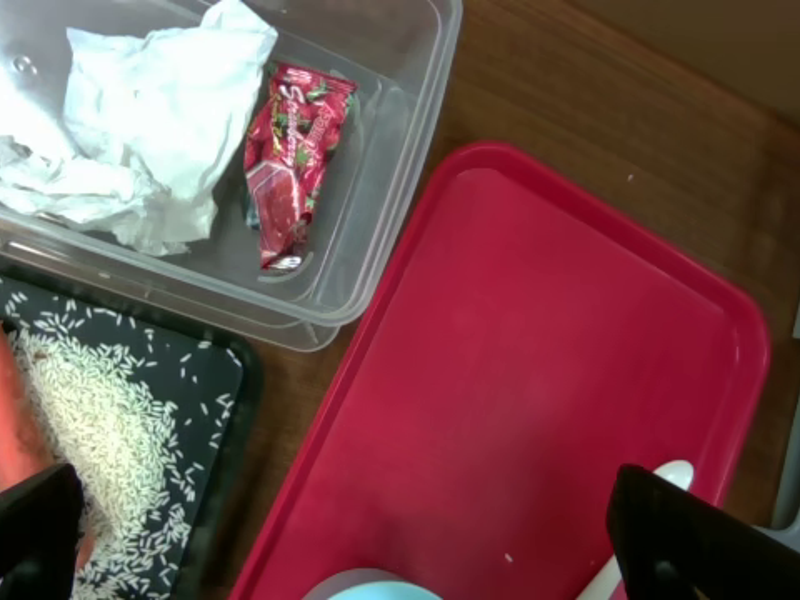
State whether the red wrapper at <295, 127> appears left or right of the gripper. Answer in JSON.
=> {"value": "left"}
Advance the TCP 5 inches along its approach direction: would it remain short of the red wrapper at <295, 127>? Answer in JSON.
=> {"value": true}
